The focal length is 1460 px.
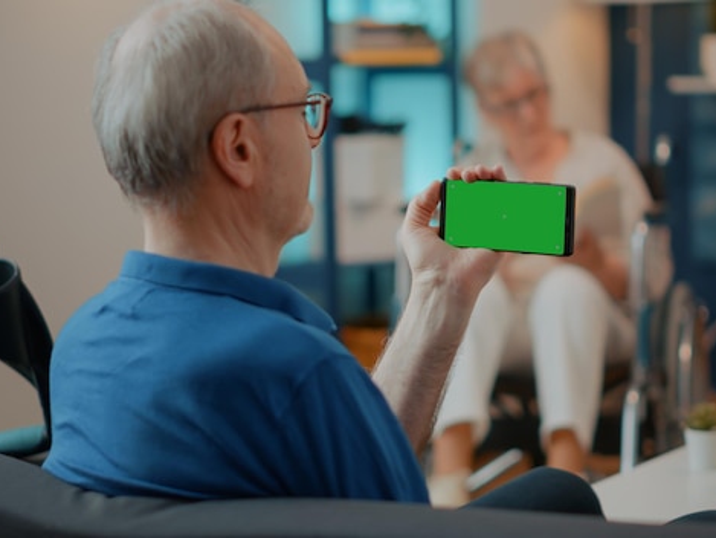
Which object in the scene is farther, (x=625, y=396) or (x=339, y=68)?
(x=339, y=68)

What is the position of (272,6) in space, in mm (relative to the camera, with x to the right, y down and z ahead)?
(-225, -688, 3838)

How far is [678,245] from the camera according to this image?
485 cm

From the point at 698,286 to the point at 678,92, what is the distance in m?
0.64

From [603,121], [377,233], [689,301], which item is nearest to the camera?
[689,301]

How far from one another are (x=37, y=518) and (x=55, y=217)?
1.86 meters

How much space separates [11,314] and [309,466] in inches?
25.3

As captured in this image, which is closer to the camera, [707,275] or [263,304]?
[263,304]

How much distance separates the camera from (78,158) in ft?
9.55

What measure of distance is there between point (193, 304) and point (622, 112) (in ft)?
12.8

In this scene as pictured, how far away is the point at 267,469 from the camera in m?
1.16

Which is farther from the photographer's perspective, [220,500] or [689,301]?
[689,301]

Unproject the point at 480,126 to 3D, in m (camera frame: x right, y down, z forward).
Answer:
(0.38, -0.44, 4.48)

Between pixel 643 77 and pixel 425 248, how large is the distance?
335 centimetres

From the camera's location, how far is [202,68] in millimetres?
1257

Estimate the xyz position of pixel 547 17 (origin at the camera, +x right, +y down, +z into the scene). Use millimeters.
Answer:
(602, -799, 4643)

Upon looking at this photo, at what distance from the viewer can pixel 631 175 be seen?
3.70 meters

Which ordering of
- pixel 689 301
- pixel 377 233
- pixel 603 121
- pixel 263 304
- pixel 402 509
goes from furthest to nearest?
pixel 603 121 → pixel 377 233 → pixel 689 301 → pixel 263 304 → pixel 402 509

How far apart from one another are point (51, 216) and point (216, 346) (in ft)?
5.87

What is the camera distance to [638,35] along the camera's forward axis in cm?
488

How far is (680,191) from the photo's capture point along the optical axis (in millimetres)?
4810

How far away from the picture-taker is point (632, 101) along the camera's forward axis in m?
4.93

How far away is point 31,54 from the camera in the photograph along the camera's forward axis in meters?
2.84
